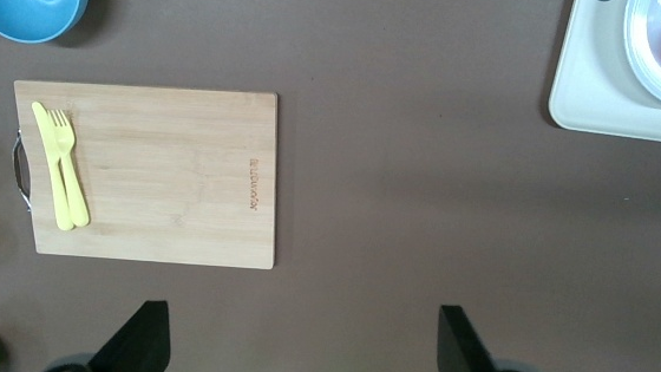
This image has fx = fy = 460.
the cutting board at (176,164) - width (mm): 322
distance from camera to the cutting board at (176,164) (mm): 587
